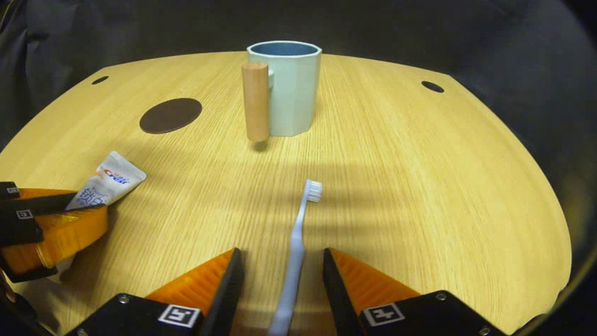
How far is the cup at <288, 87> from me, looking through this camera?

178mm, roughly.

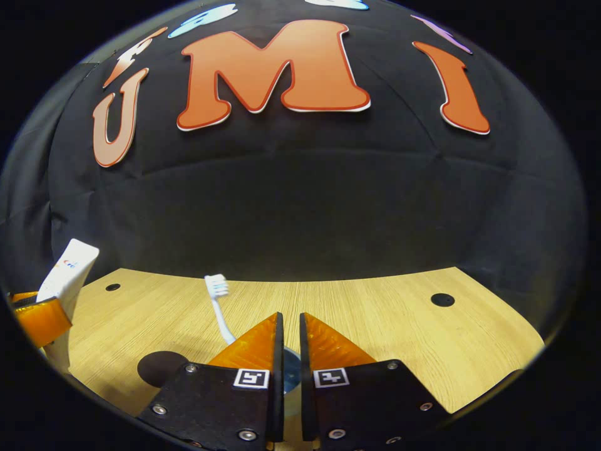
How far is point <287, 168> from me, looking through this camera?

339mm, roughly.

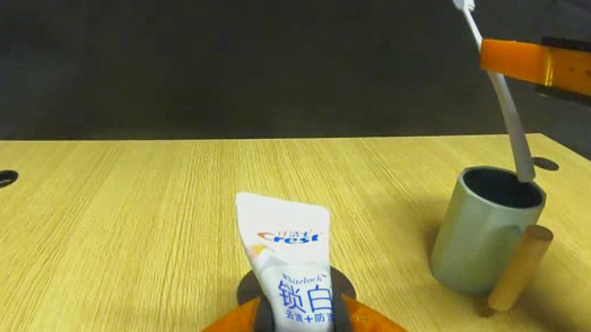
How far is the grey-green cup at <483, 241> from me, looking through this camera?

244mm, roughly.

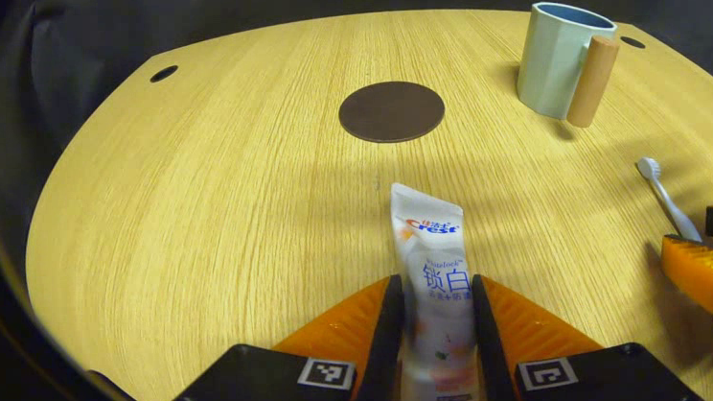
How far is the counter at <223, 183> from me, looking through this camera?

248mm, roughly.

